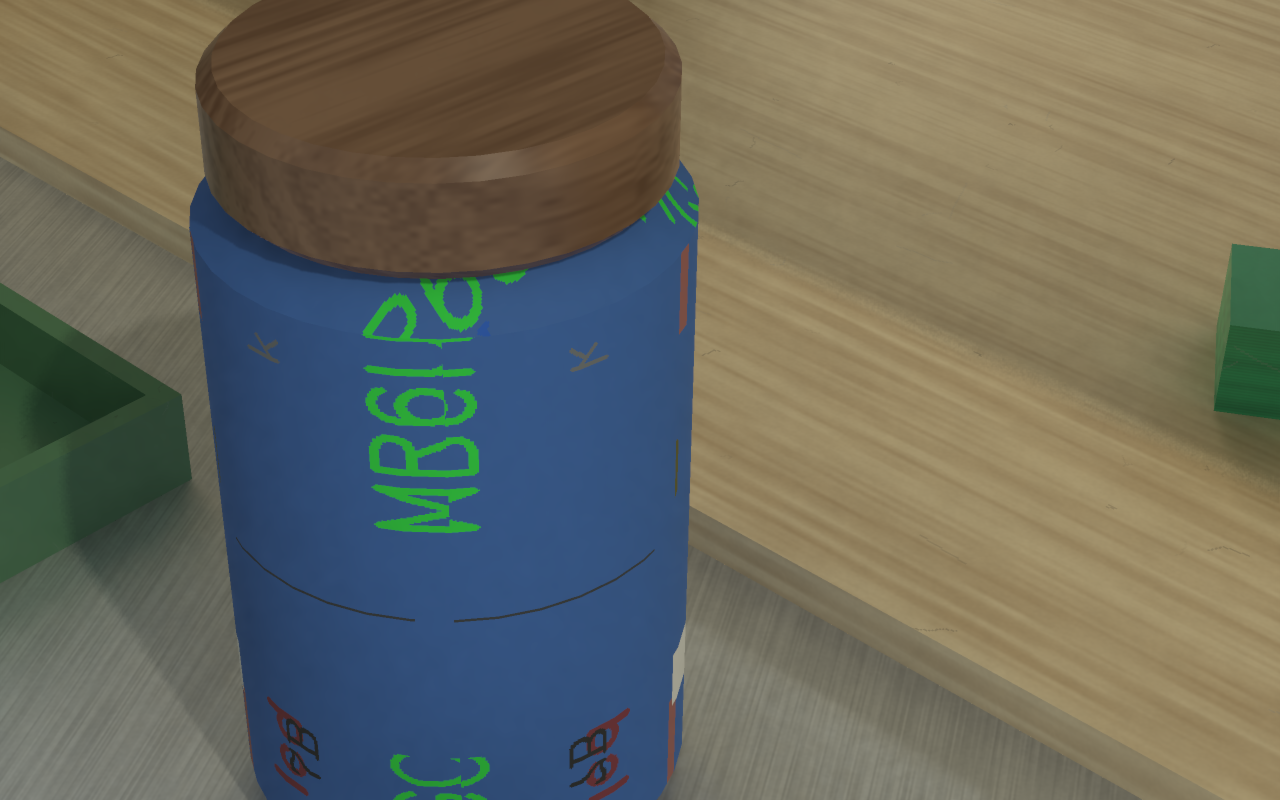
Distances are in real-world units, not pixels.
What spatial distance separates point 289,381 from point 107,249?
0.642ft

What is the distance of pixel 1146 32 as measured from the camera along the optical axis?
507 millimetres

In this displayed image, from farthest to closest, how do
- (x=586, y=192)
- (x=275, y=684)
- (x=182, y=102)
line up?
(x=182, y=102), (x=275, y=684), (x=586, y=192)

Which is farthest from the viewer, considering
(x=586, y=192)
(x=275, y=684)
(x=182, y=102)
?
(x=182, y=102)

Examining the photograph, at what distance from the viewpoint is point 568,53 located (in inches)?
10.20

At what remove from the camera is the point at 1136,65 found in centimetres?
49.3

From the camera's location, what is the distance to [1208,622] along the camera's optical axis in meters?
0.34

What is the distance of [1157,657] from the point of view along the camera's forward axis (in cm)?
33.0

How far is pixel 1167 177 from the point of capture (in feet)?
1.48

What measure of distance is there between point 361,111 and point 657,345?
0.04m

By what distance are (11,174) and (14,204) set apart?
0.01 meters

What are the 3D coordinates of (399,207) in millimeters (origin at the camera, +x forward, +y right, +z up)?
(239, -26, 21)

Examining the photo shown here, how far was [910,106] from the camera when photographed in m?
0.47

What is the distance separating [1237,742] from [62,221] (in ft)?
0.83

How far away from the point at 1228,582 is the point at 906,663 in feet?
0.17

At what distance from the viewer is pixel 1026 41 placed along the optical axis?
1.647ft

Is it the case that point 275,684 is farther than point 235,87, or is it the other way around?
point 275,684

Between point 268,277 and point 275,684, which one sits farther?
point 275,684

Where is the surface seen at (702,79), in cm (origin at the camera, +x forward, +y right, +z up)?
(48.4, 1.3, 6.9)

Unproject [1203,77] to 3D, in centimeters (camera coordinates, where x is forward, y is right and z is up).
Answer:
(48.8, 12.3, 7.0)

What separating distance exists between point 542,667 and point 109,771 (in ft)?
0.26

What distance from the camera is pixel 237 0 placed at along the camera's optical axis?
51.5 centimetres
